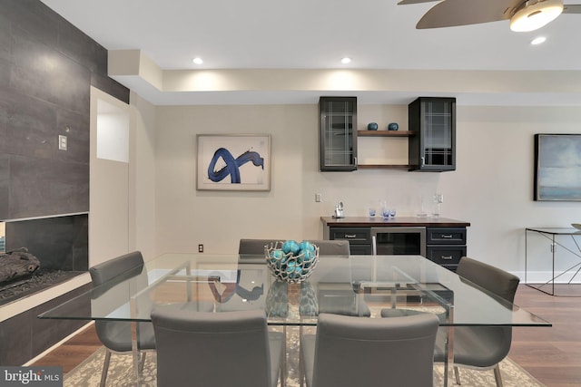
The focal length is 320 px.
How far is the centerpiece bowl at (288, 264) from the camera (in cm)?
175.4
